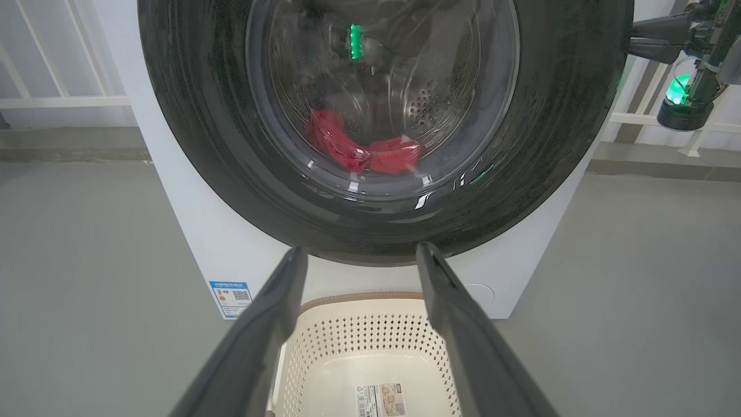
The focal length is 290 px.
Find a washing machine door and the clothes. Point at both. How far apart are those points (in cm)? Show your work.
Washing machine door: pixel (203, 145), depth ~ 31.8 cm
Clothes: pixel (370, 156), depth ~ 44.5 cm
Difference in the image plane ~ 19.0 cm
Depth difference = 44.5 - 31.8 = 12.7 cm
Total distance = sqrt(difference in the image plane**2 + depth difference**2) = sqrt(19.0**2 + 12.7**2) = 22.9 cm
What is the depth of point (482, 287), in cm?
51.4
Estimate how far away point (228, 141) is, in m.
0.327
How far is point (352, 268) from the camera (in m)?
0.476
